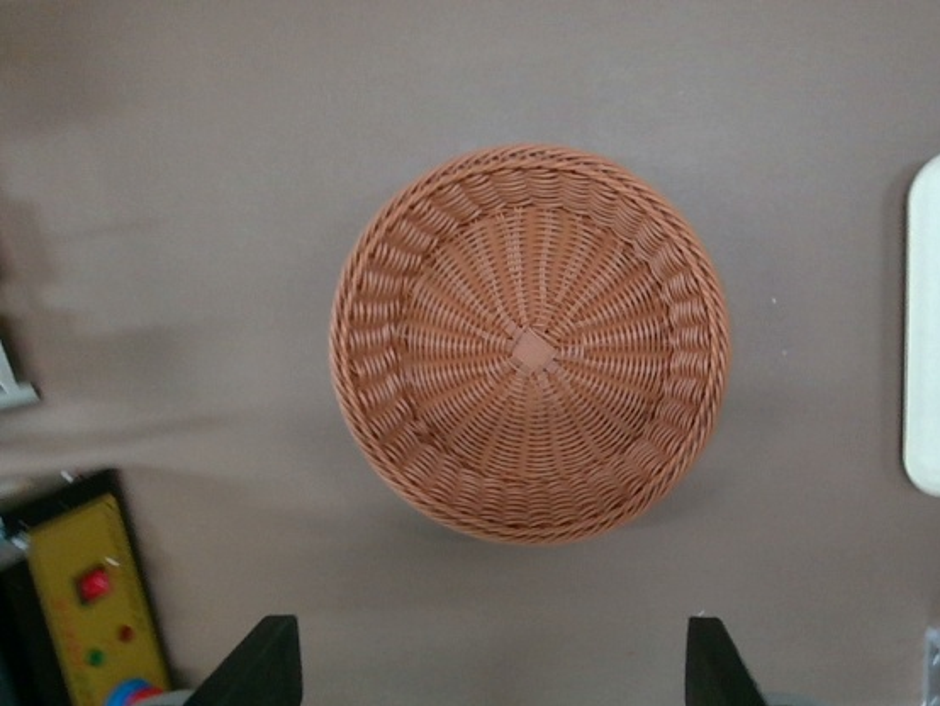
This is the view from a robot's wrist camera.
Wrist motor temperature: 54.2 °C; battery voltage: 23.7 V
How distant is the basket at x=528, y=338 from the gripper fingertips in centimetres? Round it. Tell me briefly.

Distance from the fingertips to the basket at x=528, y=338: 38 cm.

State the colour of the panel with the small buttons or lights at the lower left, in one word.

Yellow

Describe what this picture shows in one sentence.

A round, empty woven basket sits on a plain surface between two dark gripper fingers, with part of a yellow and black device at the lower left and a white object at the right edge.

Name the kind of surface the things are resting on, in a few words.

A plain greyish-brown surface

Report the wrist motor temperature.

The wrist motor temperature is 54.2 °C.

